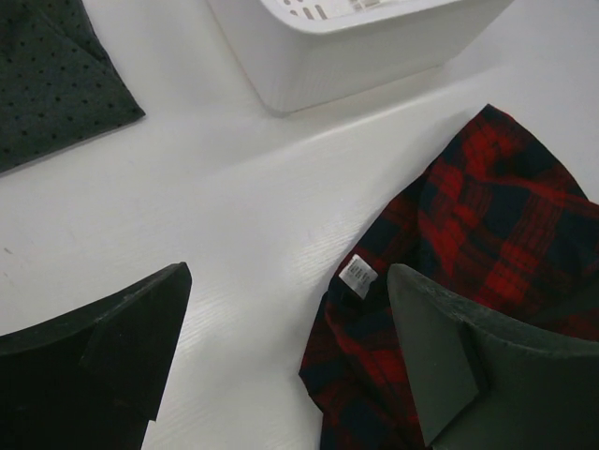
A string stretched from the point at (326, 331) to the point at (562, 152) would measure 433 mm.
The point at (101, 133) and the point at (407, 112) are 369 mm apart.
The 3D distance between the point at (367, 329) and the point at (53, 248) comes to 307 mm.
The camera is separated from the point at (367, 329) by 333 mm.
